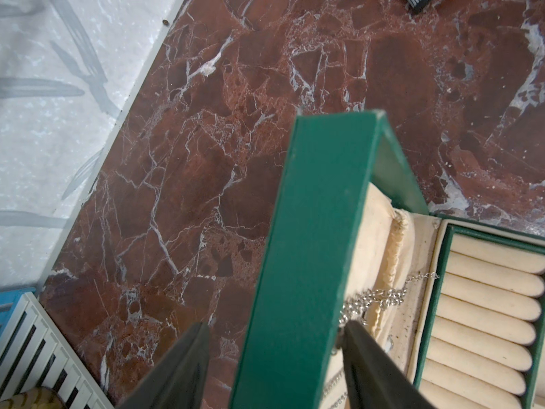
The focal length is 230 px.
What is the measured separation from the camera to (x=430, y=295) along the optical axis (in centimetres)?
18.2

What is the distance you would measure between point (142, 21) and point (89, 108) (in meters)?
0.15

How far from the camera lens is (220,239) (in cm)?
30.1

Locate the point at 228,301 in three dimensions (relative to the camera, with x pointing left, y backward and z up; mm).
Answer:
(55, -289, -114)

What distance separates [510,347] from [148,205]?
1.336 ft

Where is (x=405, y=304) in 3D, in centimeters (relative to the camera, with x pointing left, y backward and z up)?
(-10.9, -18.8, -7.7)

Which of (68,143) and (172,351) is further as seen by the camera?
(68,143)

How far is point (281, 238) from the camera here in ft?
0.23

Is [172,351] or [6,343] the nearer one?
[172,351]

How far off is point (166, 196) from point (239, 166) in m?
0.12

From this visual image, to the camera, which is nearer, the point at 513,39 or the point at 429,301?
the point at 429,301

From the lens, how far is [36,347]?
357 millimetres

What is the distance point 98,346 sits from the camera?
33.8 cm

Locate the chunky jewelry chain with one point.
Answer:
(379, 295)

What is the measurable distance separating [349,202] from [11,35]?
16.78 inches

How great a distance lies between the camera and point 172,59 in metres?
0.36

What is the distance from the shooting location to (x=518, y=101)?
226 millimetres

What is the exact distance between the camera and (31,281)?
403mm
